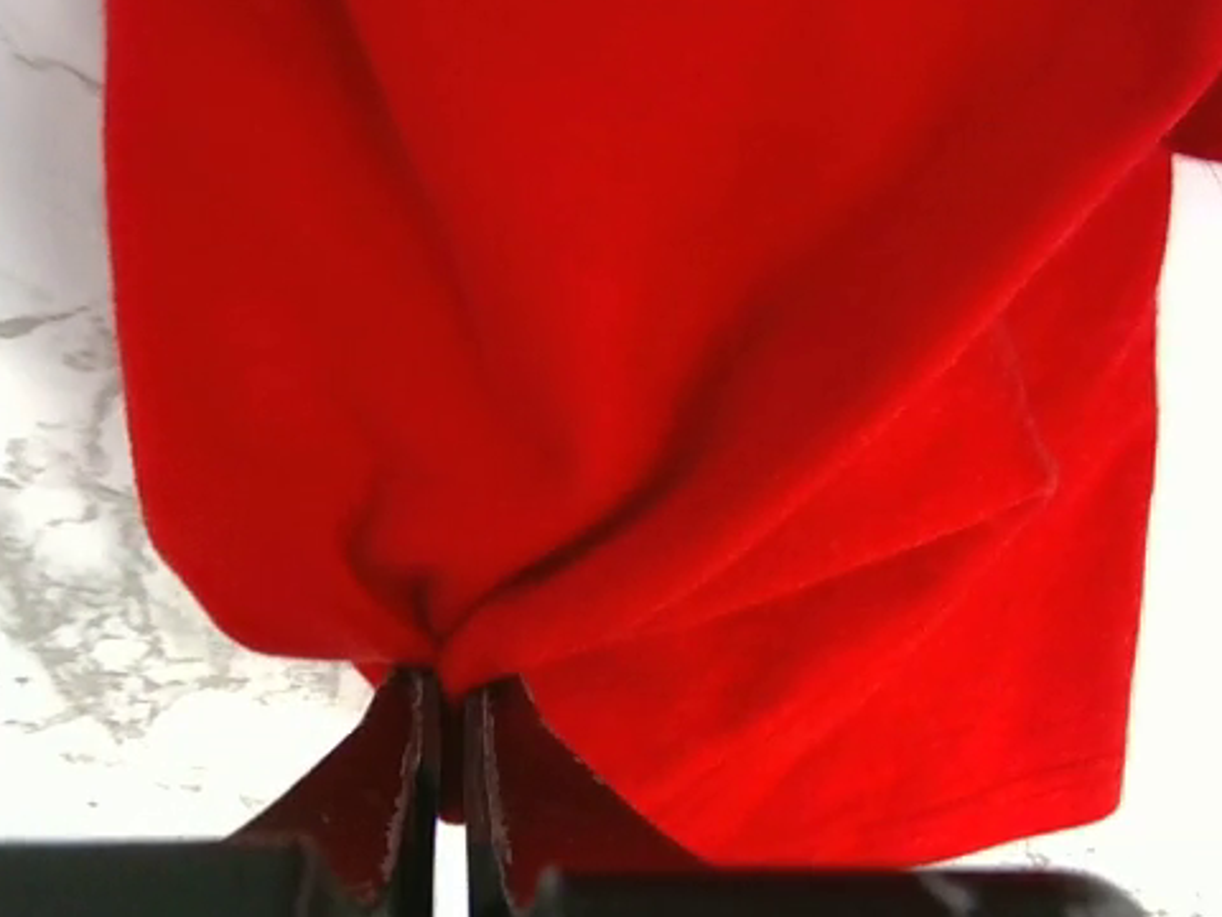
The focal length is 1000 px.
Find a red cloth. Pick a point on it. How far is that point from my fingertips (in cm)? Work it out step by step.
Where the fingertips would meet: pixel (456, 659), depth ≈ 14.9 cm
Red cloth: pixel (637, 312), depth ≈ 14.3 cm
Ahead = object depth - fingertip depth = 14.3 - 14.9 = -0.6 cm
Right of the fingertips ≈ 2.6 cm
Down from the fingertips ≈ -5.0 cm
Straight-line distance = sqrt(ahead^2 + right^2 + down^2) = sqrt((-0.6)^2 + 2.6^2 + (-5.0)^2) = 5.7 cm
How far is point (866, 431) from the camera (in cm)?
14.7
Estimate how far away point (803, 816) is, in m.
0.206
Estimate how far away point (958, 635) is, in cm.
18.9
